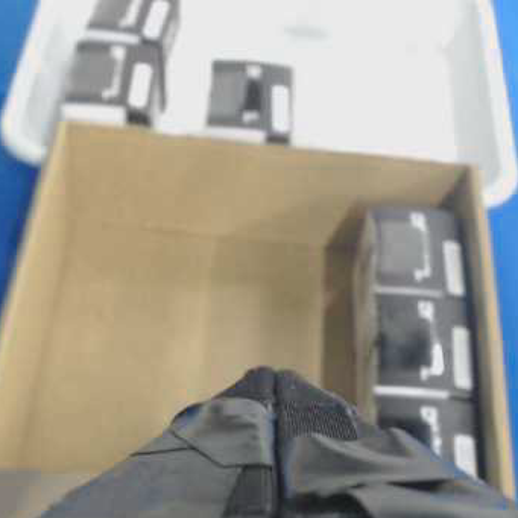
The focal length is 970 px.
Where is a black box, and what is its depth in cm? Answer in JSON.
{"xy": [249, 110], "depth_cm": 61.6}
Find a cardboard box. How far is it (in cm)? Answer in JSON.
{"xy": [184, 262], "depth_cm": 55.4}
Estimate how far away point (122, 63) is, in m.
0.578
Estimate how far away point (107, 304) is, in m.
0.528
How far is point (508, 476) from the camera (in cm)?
41.9
